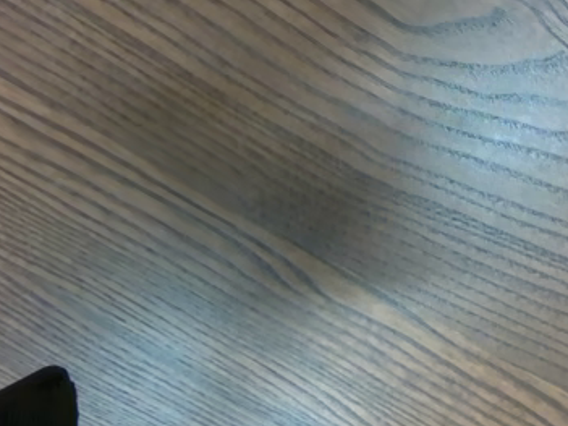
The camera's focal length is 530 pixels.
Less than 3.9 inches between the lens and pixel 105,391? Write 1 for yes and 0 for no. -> 0
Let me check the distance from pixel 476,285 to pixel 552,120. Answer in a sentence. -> My estimate is 3.0 inches.
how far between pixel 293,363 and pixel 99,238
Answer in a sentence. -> The distance is about 3.9 inches.
